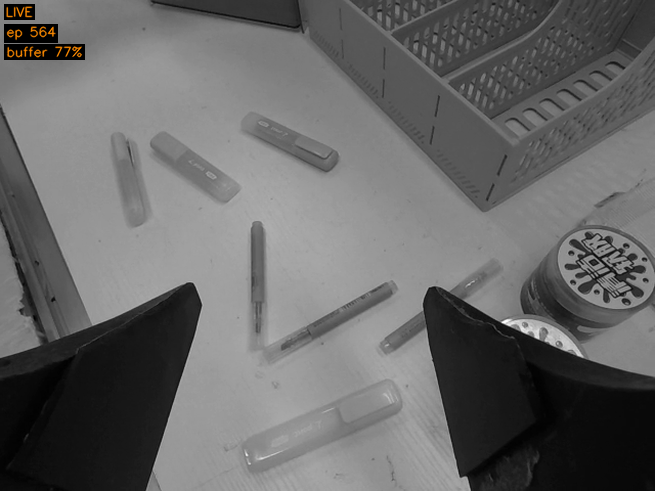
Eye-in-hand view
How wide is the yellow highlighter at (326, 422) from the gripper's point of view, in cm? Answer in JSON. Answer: {"answer_cm": 2.4}
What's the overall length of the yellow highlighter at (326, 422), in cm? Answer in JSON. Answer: {"answer_cm": 12.0}
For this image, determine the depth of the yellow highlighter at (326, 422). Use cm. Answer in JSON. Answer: {"answer_cm": 28.3}
